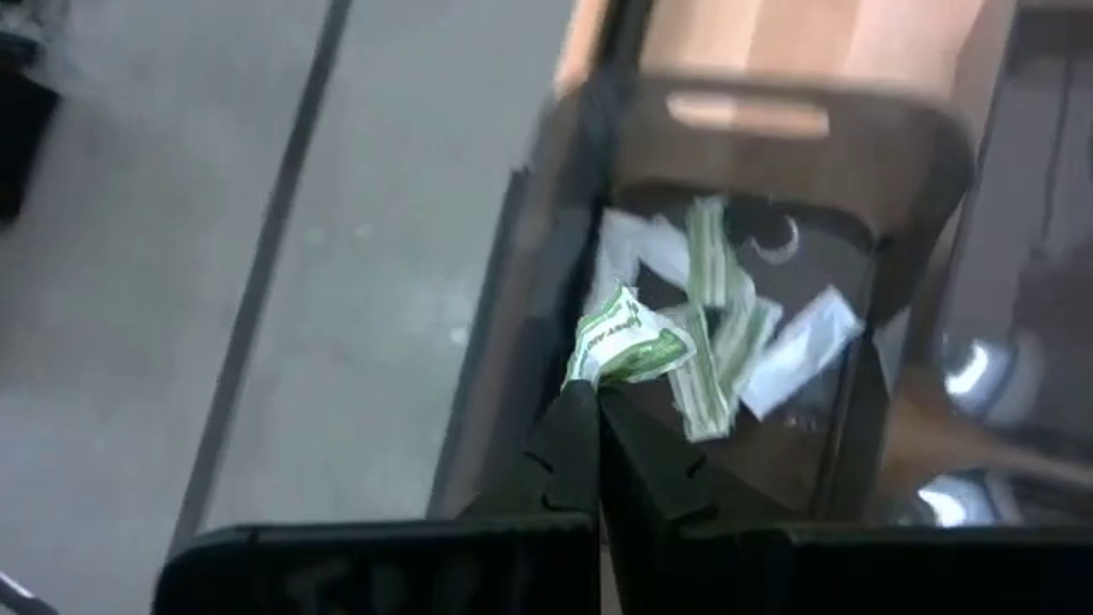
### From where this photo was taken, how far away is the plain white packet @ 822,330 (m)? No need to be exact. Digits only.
0.23

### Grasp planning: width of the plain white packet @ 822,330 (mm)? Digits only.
23

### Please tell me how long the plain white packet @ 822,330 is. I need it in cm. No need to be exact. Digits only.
6

